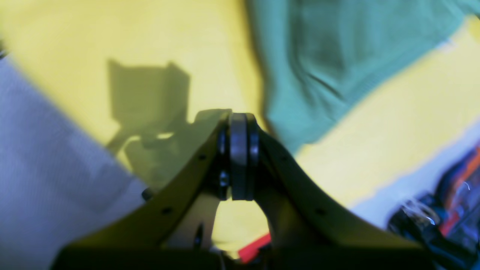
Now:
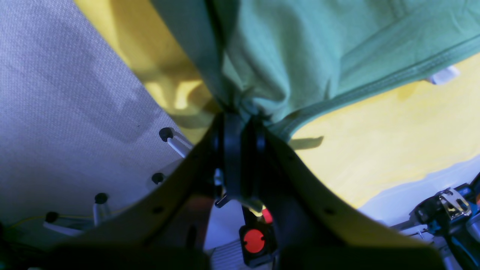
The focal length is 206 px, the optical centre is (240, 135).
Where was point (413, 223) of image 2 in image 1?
hidden
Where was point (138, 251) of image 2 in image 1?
on the gripper
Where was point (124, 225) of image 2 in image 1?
on the gripper
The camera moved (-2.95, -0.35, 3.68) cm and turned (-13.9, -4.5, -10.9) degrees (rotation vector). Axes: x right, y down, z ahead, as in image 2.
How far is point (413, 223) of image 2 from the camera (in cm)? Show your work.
In image 1: hidden, so can't triangulate
Estimated depth ≈ 34.9 cm
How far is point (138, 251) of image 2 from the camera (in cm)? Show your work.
In image 1: it moves with the camera, so can't triangulate
Estimated depth ≈ 3.8 cm
